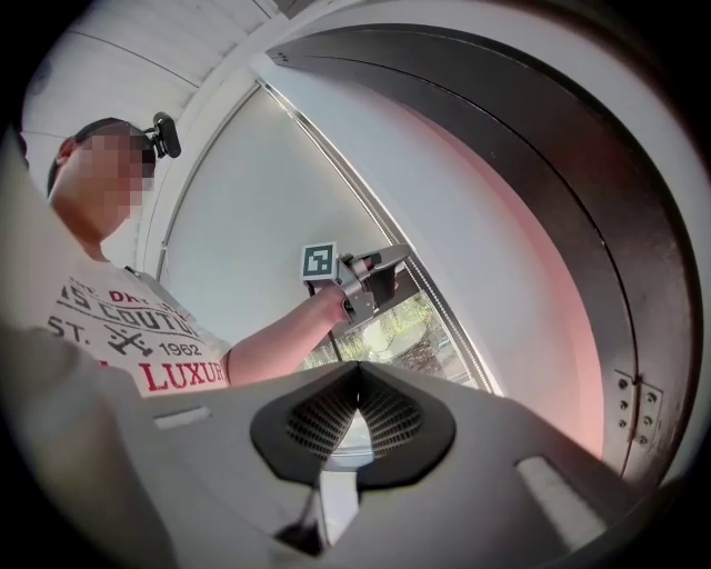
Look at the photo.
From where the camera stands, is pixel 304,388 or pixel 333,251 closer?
pixel 304,388
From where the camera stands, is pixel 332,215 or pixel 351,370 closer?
pixel 351,370
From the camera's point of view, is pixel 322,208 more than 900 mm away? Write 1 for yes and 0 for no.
0
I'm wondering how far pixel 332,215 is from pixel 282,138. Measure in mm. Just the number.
469
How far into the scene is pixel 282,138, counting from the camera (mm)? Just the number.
536
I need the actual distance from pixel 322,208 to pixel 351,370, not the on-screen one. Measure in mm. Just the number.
496
